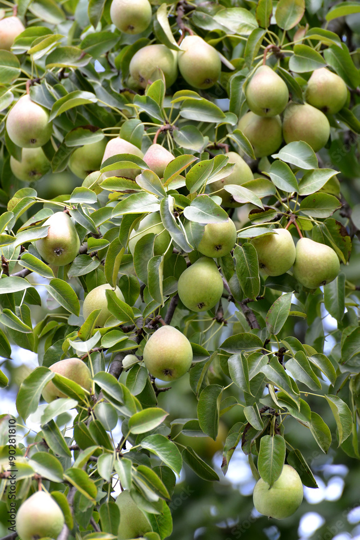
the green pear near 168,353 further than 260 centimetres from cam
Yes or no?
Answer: No
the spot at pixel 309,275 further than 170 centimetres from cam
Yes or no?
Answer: No
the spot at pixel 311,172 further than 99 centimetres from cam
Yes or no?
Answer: Yes
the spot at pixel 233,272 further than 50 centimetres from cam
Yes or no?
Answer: Yes
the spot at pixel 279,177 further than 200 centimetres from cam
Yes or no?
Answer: No
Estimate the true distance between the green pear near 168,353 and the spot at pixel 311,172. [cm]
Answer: 37.2 centimetres
